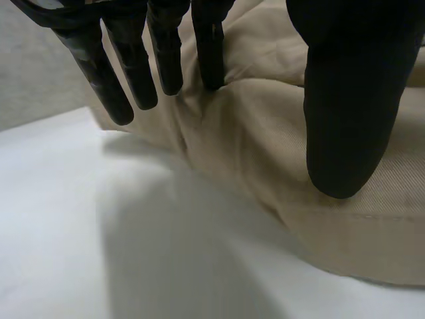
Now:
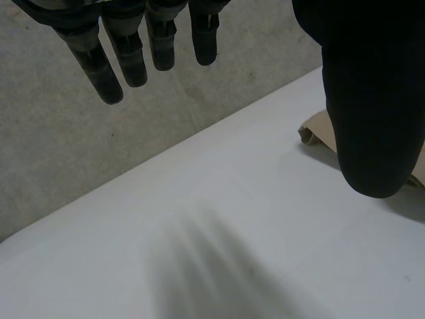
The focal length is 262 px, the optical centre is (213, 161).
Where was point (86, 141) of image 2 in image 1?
out of view
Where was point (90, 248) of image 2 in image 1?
out of view
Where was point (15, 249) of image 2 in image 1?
out of view
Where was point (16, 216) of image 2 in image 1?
out of view
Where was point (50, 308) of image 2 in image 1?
out of view
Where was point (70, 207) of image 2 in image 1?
out of view
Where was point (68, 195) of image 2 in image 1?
out of view
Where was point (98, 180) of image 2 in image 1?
out of view
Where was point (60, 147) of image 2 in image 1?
out of view
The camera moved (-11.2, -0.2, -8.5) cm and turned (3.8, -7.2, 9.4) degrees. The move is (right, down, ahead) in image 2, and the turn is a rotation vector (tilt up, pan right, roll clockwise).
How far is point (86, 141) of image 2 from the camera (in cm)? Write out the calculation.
In image 1: out of view, so can't triangulate
Depth by eye ~ 63.5 cm
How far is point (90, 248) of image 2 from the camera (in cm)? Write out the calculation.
In image 1: out of view, so can't triangulate
Depth by eye ~ 42.9 cm
